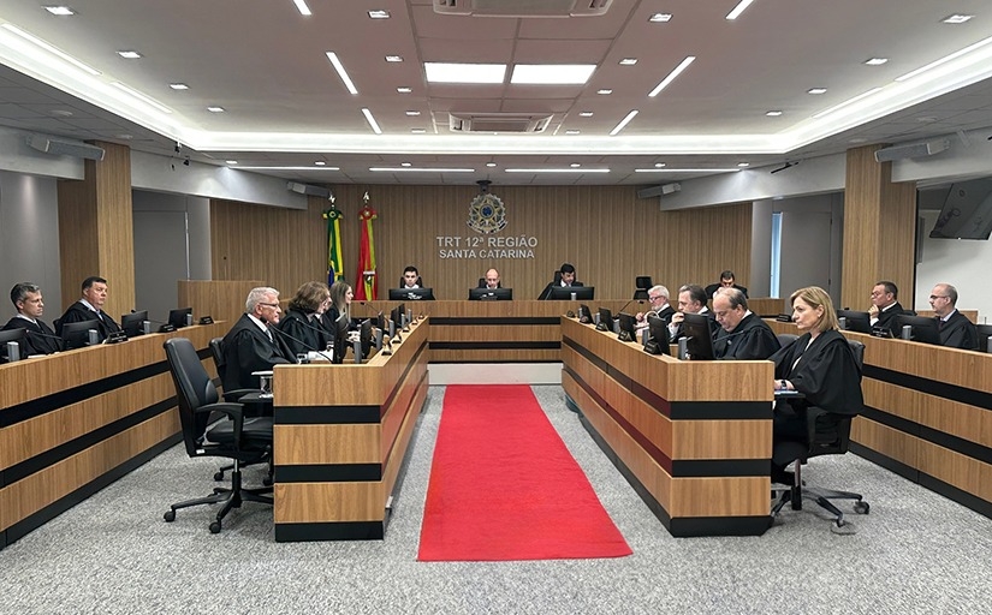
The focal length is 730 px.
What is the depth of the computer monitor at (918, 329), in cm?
559.4
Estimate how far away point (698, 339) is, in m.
4.281
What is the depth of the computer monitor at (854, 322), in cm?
670.3
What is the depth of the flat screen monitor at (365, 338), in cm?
524.8
